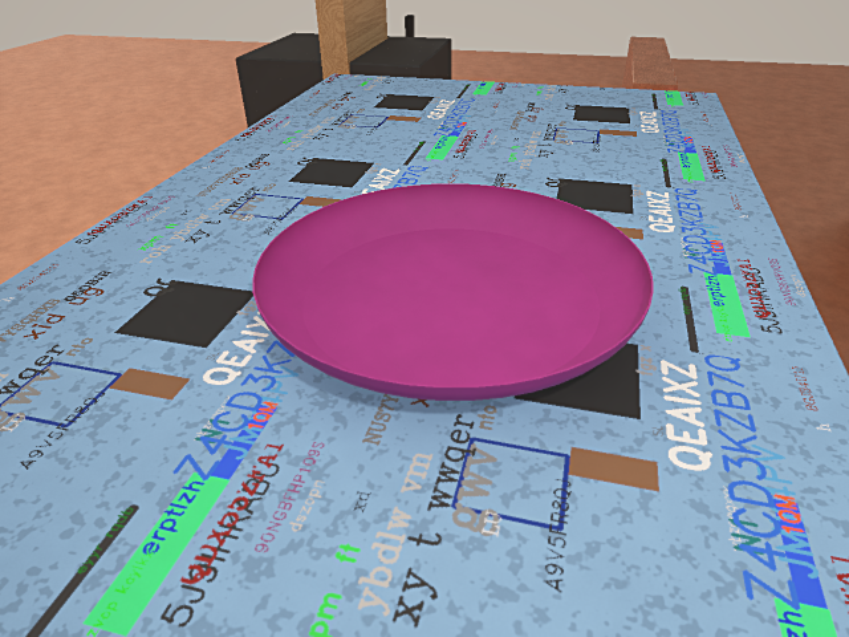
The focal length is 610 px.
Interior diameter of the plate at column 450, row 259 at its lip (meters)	0.234
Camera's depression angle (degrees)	35
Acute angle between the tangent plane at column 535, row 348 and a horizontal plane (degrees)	0
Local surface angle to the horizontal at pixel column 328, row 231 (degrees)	43
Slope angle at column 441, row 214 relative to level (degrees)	34
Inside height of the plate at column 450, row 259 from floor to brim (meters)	0.026
